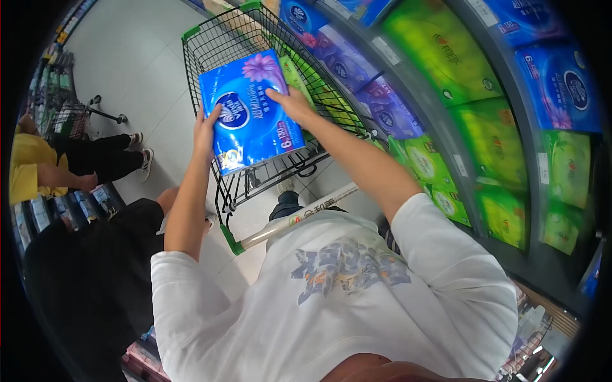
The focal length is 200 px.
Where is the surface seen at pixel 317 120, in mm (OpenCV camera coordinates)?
(13, -140, 357)

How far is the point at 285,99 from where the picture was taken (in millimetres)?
371

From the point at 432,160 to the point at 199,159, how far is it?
79.6 centimetres

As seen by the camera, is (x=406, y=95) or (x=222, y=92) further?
(x=406, y=95)

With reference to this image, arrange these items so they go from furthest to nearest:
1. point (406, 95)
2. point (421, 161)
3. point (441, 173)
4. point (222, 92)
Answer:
point (421, 161)
point (441, 173)
point (406, 95)
point (222, 92)

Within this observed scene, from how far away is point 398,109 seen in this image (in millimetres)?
599

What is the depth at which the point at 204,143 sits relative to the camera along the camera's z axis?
349mm

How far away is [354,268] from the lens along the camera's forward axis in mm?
293

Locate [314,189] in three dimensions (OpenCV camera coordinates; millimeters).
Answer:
(27, -29, 1371)

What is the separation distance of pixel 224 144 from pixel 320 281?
1.103ft

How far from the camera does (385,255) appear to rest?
11.90 inches

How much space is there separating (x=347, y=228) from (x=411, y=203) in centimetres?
16.4

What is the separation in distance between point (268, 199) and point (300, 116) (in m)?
1.000

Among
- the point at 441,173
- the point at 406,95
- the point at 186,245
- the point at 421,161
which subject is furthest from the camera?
the point at 421,161

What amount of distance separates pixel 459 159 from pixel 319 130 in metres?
0.526

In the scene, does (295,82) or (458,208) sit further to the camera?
(458,208)

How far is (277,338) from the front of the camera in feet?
0.542

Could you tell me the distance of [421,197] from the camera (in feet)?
0.789

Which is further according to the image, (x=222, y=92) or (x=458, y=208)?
(x=458, y=208)

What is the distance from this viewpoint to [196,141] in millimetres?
352

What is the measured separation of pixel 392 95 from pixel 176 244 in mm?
743

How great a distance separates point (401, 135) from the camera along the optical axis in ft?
2.375

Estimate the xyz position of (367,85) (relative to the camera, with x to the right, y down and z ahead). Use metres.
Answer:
(0.209, -0.398, 0.620)
